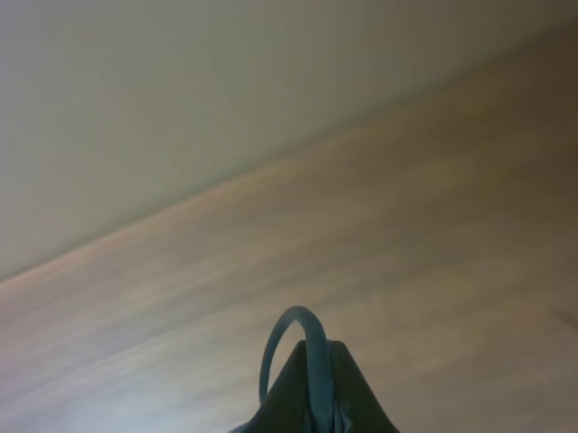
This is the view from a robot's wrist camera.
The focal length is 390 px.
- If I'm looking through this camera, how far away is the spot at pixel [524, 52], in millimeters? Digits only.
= 570
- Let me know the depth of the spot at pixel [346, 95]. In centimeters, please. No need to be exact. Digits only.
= 59
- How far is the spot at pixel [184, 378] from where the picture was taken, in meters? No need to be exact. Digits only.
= 0.47
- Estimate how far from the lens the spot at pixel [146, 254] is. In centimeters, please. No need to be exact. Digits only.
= 62
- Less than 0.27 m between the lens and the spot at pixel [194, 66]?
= no
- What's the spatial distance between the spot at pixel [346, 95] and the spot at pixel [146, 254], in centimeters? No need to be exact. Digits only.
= 39
